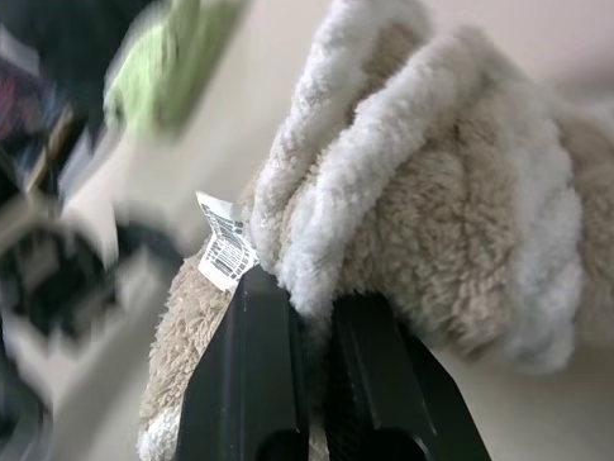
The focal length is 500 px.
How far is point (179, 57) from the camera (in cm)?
43.9
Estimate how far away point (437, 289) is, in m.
0.068
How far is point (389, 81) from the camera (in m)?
0.076
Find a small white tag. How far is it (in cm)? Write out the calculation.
Pixel: (227, 247)
Endpoints: (226, 202), (229, 292)
Span in the image = sqrt((229 - 226)^2 + (292 - 202)^2) = 90 px
Actual span ≈ 2.1 cm
Distance from the camera = focal length * actual span / span in the image = 500 * 2.1 / 90 = 11.7 cm
